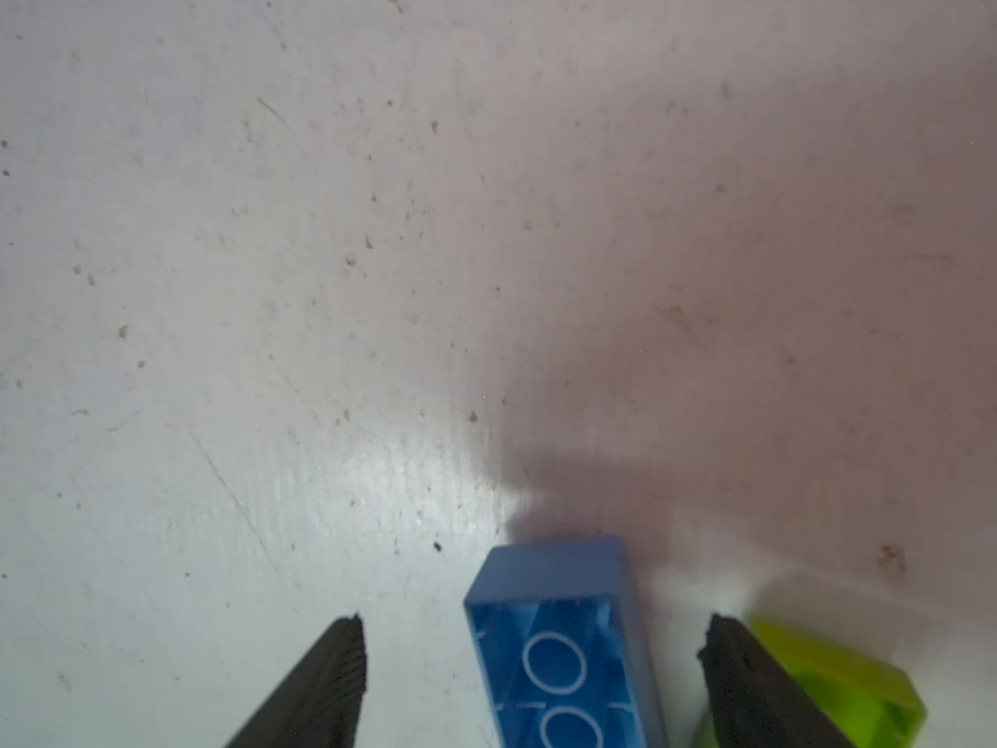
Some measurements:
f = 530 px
From the camera's view, is the claim 'the lime green lego @ (859, 688) is not left of the blue lego @ (550, 603)' mistaken? no
Which sits closer to the frame's right border: the lime green lego @ (859, 688) or the blue lego @ (550, 603)? the lime green lego
